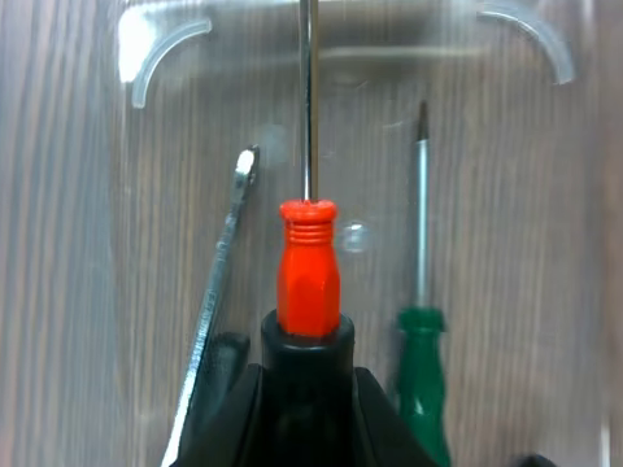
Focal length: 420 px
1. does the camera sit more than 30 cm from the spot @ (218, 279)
no
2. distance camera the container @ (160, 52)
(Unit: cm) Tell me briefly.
It's 14.4 cm away.
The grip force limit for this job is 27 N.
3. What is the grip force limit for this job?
The grip force limit is 27 N.
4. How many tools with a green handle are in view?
There is one tool with a green handle.
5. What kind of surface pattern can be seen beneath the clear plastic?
Striped wood grain
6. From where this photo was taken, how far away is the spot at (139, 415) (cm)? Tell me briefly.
I'd say 14.7 cm.
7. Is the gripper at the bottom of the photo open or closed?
The gripper is closed around the tool it is holding.
